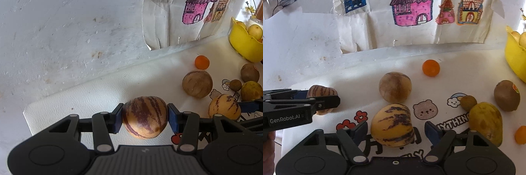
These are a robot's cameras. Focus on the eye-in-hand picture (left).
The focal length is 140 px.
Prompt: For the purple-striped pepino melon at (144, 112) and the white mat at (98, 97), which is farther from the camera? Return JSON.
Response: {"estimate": "white mat"}

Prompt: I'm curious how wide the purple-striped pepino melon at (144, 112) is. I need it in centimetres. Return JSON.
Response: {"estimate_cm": 4.3}

